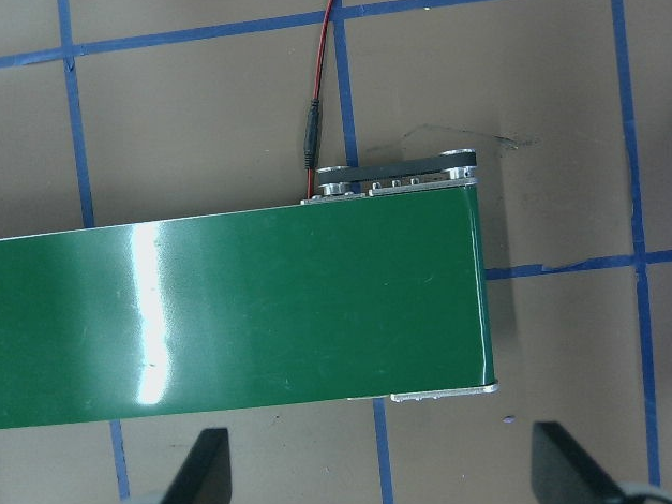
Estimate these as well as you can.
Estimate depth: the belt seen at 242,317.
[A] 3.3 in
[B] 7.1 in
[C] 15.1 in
C
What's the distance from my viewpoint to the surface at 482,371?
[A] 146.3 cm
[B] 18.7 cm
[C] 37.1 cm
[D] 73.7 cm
C
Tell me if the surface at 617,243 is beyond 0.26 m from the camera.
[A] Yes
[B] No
A
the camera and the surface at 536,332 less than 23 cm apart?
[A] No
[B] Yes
A
